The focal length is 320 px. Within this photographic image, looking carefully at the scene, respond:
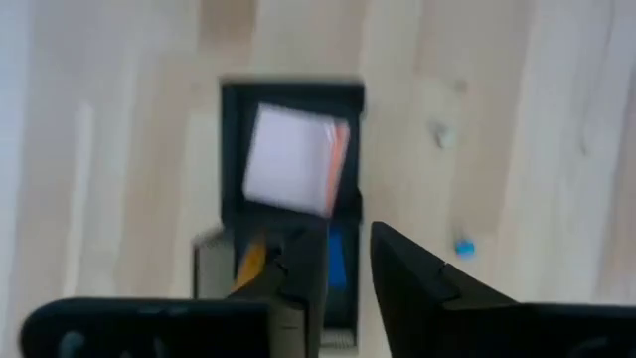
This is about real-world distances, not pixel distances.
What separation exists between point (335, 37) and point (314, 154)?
101mm

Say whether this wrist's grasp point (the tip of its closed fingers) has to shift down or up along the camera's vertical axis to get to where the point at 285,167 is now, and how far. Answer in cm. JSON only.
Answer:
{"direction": "up", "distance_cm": 3.1}

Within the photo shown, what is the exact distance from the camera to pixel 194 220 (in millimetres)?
275

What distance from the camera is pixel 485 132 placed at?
0.904 feet

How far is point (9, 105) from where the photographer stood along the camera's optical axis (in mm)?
269

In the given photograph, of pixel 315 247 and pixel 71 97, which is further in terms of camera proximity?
pixel 71 97

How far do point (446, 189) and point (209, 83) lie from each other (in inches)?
8.76

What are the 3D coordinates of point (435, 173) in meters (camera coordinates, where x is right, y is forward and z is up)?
(0.099, 0.277, 0.007)

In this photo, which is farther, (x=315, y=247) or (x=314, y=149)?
(x=314, y=149)

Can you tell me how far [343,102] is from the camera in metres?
0.272

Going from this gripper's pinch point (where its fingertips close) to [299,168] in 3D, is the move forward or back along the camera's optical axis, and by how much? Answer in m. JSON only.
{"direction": "forward", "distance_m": 0.162}

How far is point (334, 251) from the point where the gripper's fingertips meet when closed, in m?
0.171

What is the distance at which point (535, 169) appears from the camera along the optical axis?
0.277m

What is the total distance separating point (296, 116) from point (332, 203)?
0.259 ft

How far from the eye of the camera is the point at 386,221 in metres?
0.278

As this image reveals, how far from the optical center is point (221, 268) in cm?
27.3

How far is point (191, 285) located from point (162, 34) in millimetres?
215

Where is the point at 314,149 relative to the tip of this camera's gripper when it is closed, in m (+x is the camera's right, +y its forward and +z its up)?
(-0.016, 0.161, 0.046)

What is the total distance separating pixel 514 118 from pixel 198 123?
271 millimetres

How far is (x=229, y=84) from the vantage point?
0.880 ft

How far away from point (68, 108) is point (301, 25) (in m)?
0.210

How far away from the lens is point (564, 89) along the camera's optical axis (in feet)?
0.896

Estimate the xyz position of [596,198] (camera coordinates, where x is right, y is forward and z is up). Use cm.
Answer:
(24.2, 27.9, -1.4)

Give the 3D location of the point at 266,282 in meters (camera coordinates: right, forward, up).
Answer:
(-0.011, 0.065, -0.021)
